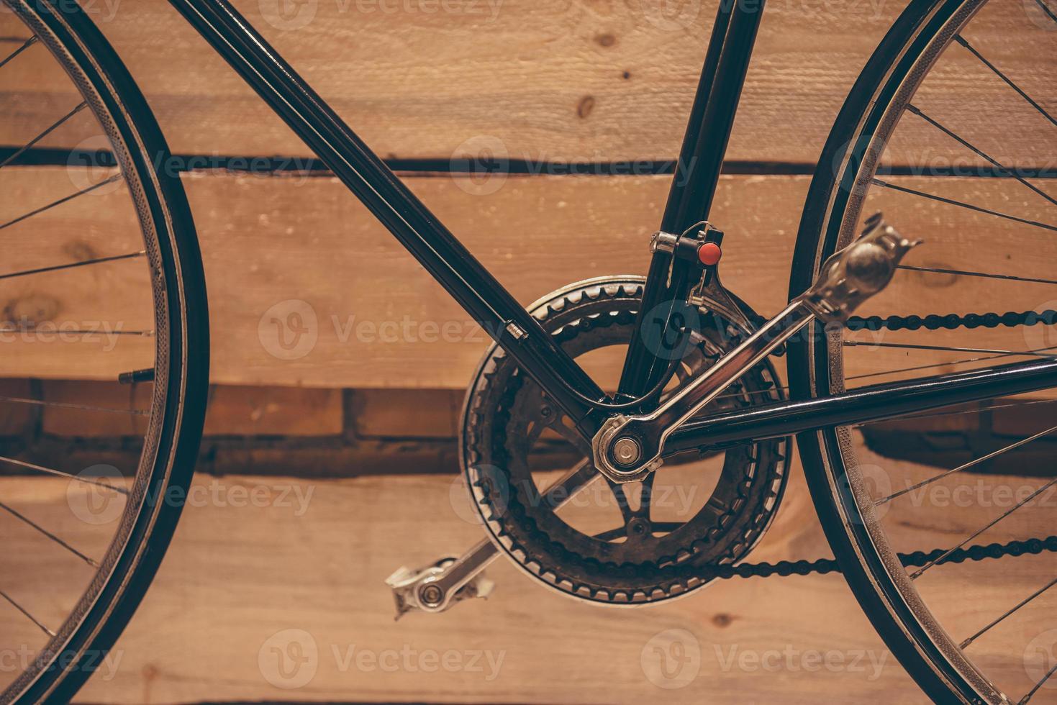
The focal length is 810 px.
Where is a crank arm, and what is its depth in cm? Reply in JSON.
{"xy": [820, 302], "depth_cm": 43.6}
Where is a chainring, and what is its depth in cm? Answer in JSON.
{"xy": [639, 539], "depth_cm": 50.8}
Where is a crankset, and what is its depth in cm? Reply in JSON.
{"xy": [624, 463], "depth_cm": 47.6}
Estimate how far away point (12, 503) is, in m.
0.622
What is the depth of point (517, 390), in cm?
50.9
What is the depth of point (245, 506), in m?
0.621
